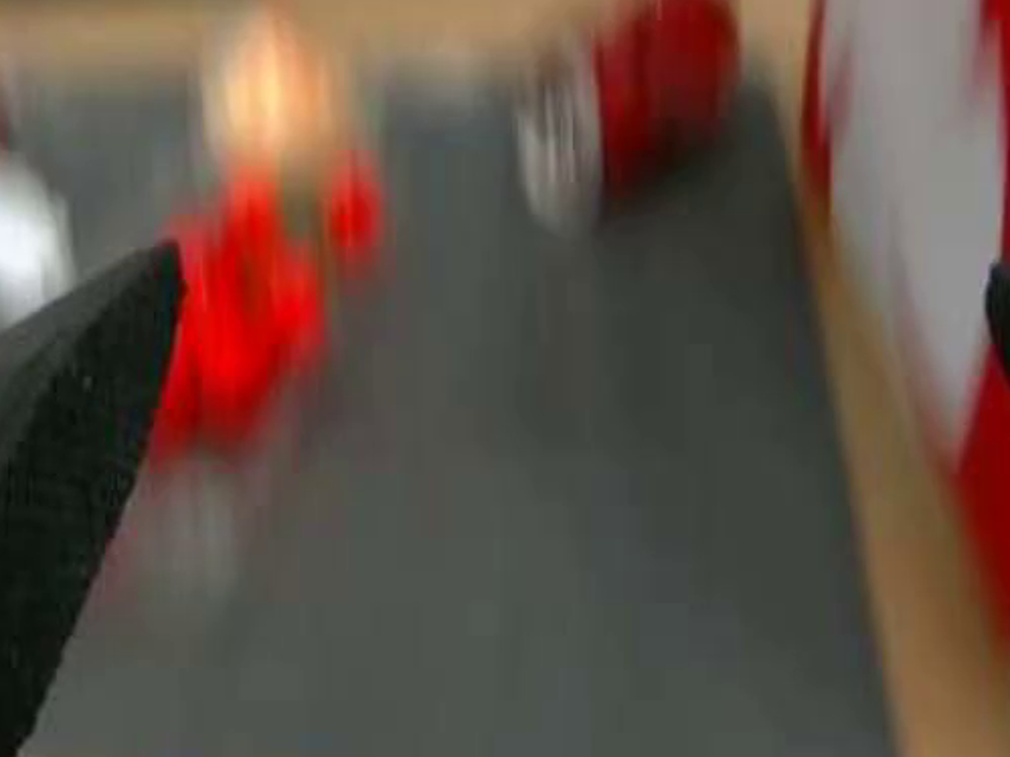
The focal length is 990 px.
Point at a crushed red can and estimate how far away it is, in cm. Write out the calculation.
Position in the image: (632, 96)
Edge pixels: (522, 182), (734, 16)
Span in pixels = sqrt((734 - 522)**2 + (182 - 16)**2) = 269 px
Real span ~ 13.2 cm
Distance from the camera = focal length * real span / span in pixels = 990 * 13.2 / 269 = 48.6 cm
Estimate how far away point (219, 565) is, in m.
0.30
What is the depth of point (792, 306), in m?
0.38
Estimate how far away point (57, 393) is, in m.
0.09
